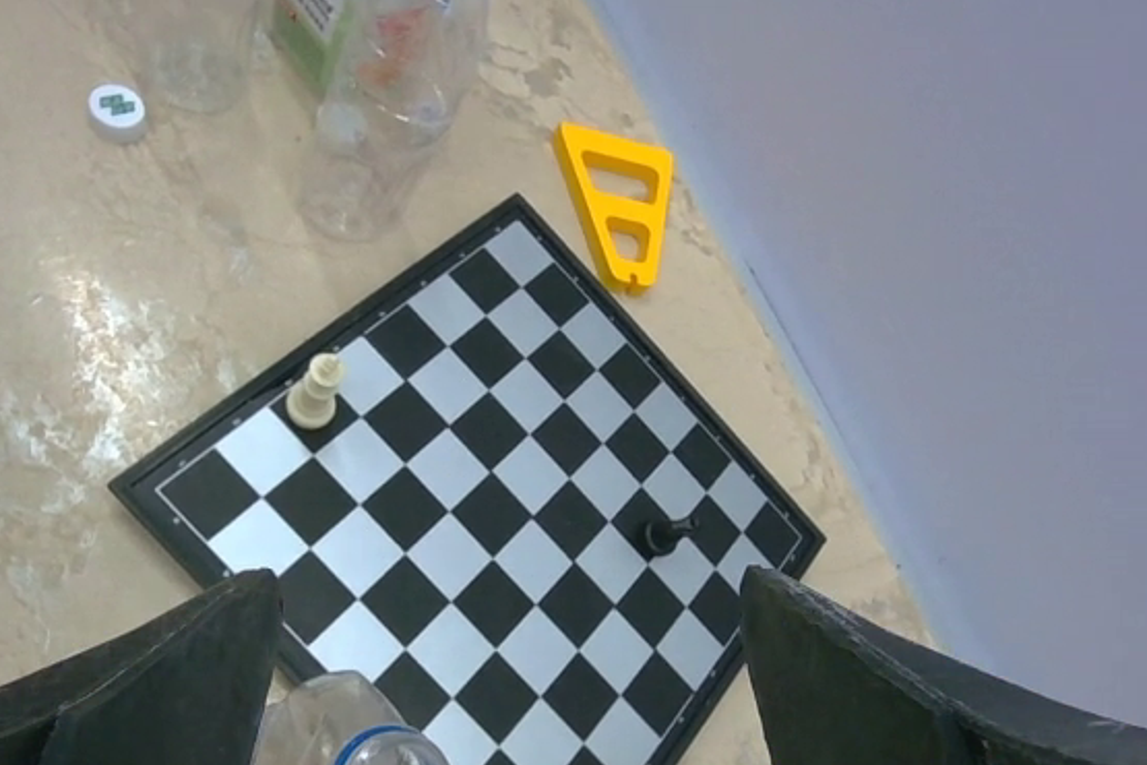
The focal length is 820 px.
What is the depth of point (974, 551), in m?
0.59
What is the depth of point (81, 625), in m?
0.38
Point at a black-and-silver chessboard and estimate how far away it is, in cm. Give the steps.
Location: (447, 534)
Edge pixels: (313, 339), (683, 751)
Apparent size = √((683 - 313)² + (751 - 339)²) = 554 px
Physical size ≈ 31.2 cm
Depth = focal length · physical size / apparent size = 820 · 31.2 / 554 = 46.2 cm
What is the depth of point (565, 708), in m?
0.45
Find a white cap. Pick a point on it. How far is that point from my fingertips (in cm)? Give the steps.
Where the fingertips would meet: at (509, 588), depth ≈ 14.9 cm
White cap: at (116, 110), depth ≈ 45.0 cm
Forward = object depth - fingertip depth = 45.0 - 14.9 = 30.1 cm
Right of the fingertips ≈ -22.2 cm
Down from the fingertips ≈ -23.0 cm
Straight-line distance = √(forward² + right² + down²) = √(30.1² + (-22.2)² + (-23.0)²) = 43.9 cm
